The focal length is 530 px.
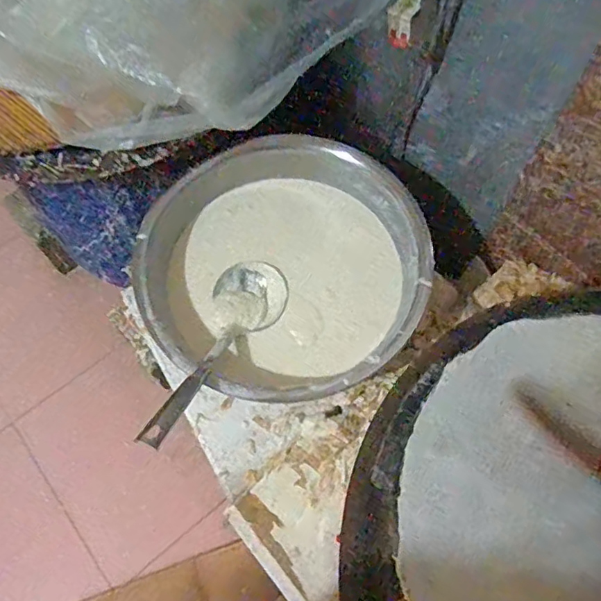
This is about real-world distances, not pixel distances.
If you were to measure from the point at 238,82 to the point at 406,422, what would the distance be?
53.4 cm

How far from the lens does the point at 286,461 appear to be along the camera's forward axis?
0.731 meters

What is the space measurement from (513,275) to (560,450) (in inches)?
16.37

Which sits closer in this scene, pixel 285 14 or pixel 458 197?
pixel 285 14

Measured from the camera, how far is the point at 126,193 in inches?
31.51

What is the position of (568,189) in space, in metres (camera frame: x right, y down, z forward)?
(0.360, -0.149, 0.712)

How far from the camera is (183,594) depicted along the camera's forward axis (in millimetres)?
1098

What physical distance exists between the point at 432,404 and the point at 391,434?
46 mm

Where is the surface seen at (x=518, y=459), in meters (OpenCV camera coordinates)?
(0.195, 0.142, 0.475)

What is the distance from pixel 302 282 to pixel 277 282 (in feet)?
0.120

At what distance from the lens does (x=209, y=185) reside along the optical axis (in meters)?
0.793

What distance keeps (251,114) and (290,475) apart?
0.520m

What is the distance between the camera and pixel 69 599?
3.524 feet

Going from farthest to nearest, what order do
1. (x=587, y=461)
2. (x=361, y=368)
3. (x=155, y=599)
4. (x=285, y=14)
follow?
(x=155, y=599)
(x=285, y=14)
(x=361, y=368)
(x=587, y=461)

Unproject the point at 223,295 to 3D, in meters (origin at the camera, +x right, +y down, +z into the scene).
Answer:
(-0.110, -0.006, 0.761)

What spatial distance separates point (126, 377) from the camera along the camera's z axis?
3.939ft

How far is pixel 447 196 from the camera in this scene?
0.870 m

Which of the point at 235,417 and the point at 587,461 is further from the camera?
the point at 235,417

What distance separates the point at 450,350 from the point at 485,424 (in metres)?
0.075

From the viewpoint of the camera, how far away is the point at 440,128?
2.713 ft

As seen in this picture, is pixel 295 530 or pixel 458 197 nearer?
pixel 295 530

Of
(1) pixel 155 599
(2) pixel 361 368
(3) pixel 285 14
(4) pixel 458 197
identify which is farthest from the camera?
(1) pixel 155 599

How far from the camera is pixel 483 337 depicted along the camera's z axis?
1.694 ft
